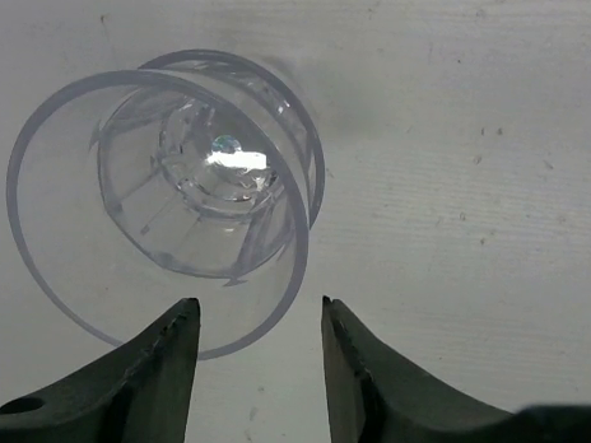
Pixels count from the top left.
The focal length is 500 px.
**Guess how far point (x=566, y=359) is from the lens. Tell me briefly.**
28.8 cm or so.

**Depth to point (x=5, y=294), please. Tell me briefly.**
That's 32.3 cm.

**What depth does the camera see point (x=150, y=191) at? Tell me briefly.**
I'd say 28.2 cm.

**For this image, determine the depth of point (x=462, y=178). Tell me briefly.**
25.8 cm, roughly.

**what is distance of point (x=271, y=4) to the camera
Tell me briefly.**
I'd estimate 24.0 cm.

